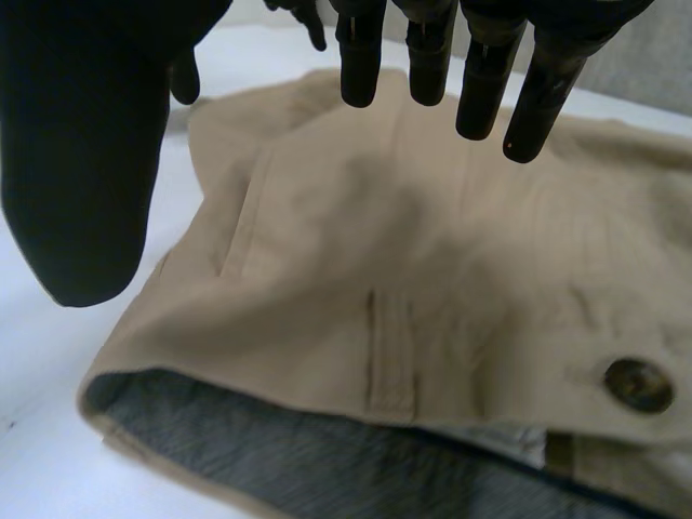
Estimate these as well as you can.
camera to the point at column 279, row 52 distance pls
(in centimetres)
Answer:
Depth: 64.8 centimetres.
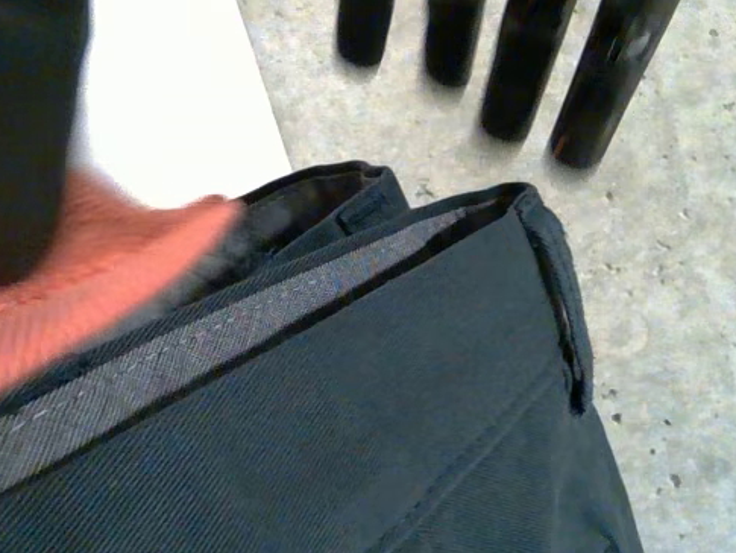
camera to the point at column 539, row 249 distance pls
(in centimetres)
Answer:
Depth: 14.2 centimetres.
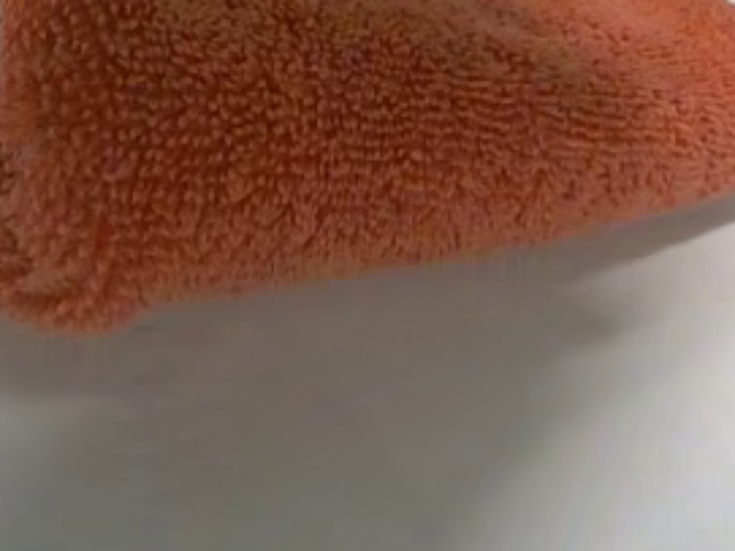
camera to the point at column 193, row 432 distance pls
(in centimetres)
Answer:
Depth: 14.5 centimetres.
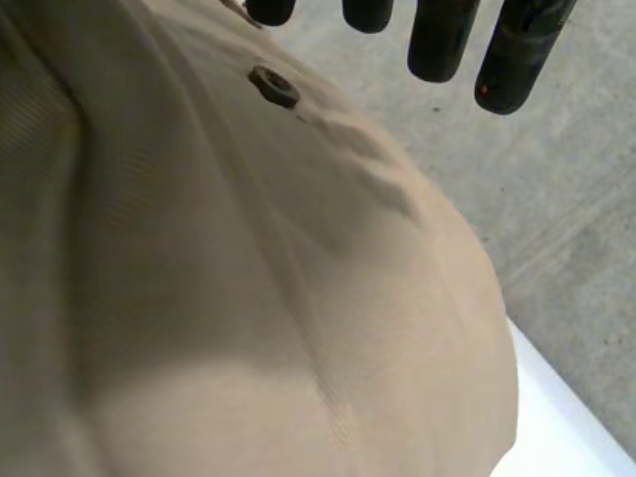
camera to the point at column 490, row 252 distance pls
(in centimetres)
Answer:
Depth: 70.0 centimetres.
